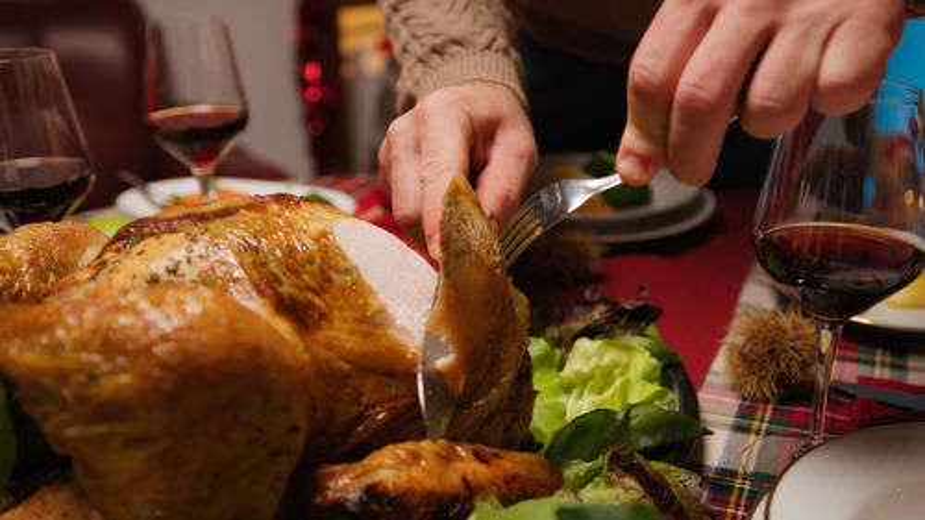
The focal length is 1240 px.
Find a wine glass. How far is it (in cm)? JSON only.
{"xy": [195, 93], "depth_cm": 125.8}
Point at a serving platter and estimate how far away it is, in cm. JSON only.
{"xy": [191, 185], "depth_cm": 140.0}
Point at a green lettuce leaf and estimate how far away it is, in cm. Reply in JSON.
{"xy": [592, 380], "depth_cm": 88.7}
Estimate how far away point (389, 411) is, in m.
0.76
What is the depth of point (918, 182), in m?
0.80
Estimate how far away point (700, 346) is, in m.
1.01
